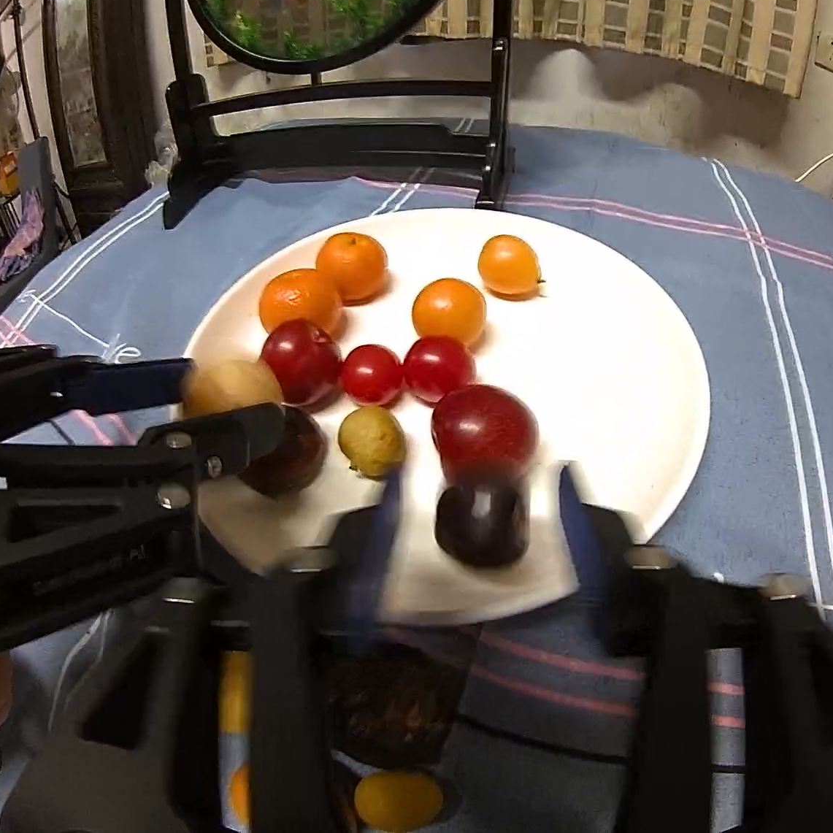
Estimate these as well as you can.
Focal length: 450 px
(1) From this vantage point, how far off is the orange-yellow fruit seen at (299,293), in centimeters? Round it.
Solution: 21 centimeters
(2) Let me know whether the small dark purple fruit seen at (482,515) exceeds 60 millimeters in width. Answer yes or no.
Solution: no
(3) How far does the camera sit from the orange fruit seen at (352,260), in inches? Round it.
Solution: 10 inches
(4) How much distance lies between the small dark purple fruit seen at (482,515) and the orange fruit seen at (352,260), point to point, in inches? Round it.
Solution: 7 inches
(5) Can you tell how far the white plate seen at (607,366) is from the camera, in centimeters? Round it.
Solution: 22 centimeters
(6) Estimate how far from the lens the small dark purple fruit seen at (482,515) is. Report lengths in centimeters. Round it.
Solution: 14 centimeters
